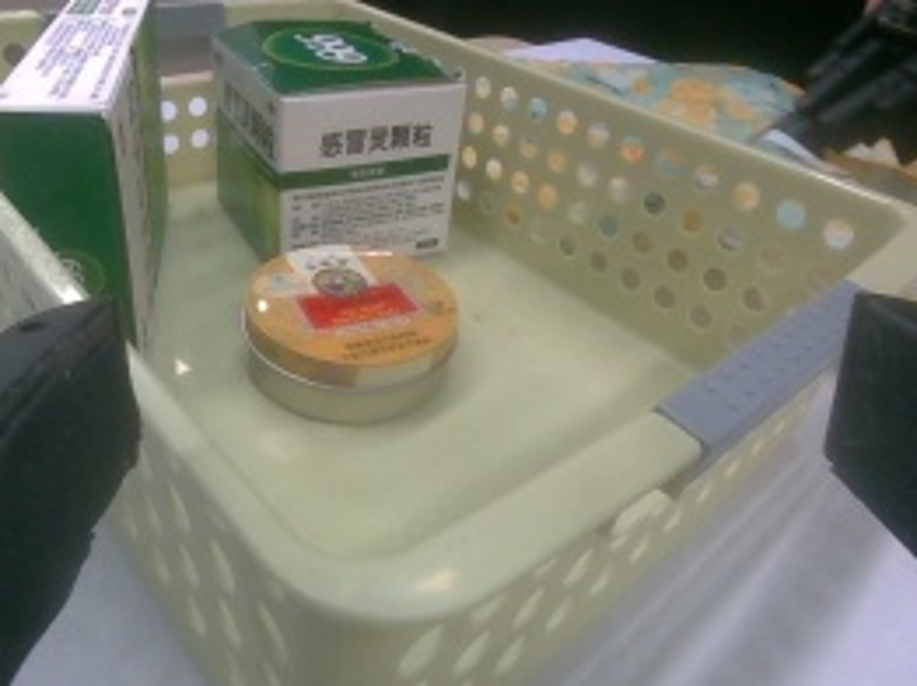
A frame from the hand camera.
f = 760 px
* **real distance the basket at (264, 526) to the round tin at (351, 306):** 152 mm
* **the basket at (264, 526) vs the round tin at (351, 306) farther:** the round tin
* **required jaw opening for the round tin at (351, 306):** 65 mm
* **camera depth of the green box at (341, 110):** 271 mm
